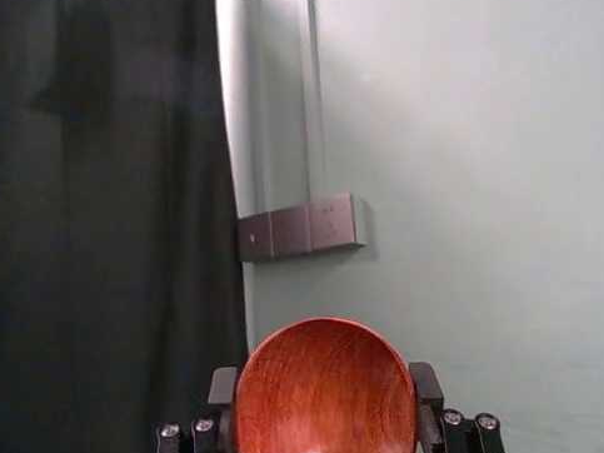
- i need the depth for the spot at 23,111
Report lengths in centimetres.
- 78.4 cm
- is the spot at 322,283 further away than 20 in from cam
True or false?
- true
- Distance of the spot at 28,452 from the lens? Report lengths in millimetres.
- 727 mm
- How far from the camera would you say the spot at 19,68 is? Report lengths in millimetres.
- 789 mm
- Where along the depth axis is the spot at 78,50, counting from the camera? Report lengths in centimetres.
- 85.5 cm
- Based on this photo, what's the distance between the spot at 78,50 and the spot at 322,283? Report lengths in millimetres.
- 603 mm
